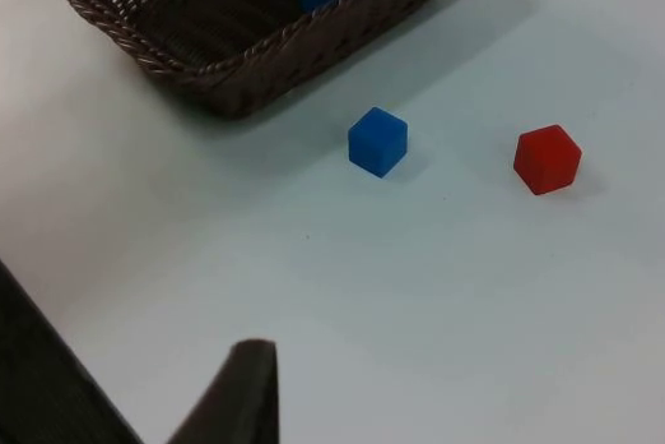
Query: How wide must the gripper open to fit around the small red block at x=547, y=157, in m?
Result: ~0.043 meters
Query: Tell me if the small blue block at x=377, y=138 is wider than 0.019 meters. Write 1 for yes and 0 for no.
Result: 1
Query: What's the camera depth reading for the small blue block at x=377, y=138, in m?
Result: ~0.501 meters
